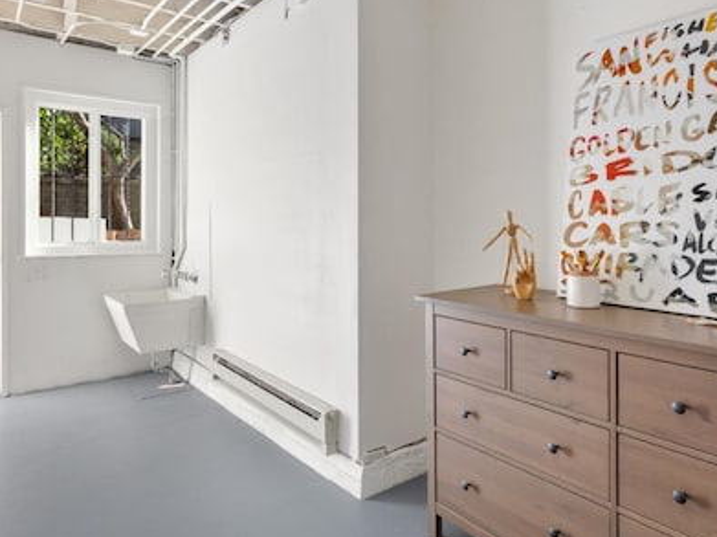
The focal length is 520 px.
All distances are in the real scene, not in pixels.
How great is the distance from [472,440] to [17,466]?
2.60 meters

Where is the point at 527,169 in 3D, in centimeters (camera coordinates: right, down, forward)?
(79, -46, 235)

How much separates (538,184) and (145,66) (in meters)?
3.87

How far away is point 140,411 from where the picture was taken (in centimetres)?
389

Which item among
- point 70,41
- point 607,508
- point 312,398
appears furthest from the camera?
point 70,41

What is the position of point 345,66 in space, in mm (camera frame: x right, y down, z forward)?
(-63, -1040, 2597)

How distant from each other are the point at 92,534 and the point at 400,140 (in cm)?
232

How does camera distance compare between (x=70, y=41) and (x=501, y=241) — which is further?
(x=70, y=41)

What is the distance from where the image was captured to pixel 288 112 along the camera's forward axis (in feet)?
10.2

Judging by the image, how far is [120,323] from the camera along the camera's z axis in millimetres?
4204

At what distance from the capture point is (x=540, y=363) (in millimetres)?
1768

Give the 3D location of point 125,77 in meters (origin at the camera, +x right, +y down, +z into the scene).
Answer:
(-2.04, -1.69, 4.54)

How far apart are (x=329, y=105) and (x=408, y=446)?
6.19 feet

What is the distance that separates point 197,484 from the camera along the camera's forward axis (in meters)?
2.81

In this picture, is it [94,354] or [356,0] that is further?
[94,354]

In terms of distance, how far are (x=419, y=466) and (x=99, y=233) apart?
3.44 meters

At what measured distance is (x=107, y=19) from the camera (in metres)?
3.75

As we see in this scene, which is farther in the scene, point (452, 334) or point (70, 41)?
point (70, 41)

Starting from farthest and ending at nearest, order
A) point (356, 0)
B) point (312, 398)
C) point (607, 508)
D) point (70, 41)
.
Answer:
point (70, 41) > point (312, 398) > point (356, 0) > point (607, 508)

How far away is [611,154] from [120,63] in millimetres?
4216

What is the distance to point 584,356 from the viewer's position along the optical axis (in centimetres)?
164

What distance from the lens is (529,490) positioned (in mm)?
1845

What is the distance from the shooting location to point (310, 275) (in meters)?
3.00
